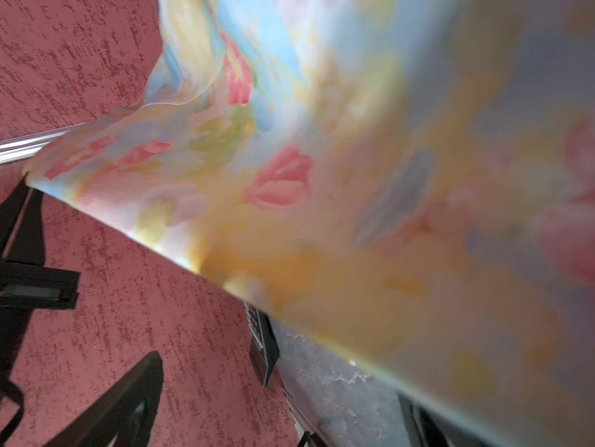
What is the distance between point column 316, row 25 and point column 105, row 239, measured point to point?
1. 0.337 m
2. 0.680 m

2

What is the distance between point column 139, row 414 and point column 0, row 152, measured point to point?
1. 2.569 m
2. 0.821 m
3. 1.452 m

2

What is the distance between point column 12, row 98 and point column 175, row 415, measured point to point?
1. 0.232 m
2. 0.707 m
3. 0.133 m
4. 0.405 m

2

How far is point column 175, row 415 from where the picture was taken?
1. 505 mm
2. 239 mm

1

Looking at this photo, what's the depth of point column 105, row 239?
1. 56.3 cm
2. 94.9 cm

1

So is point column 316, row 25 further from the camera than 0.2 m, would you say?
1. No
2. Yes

1

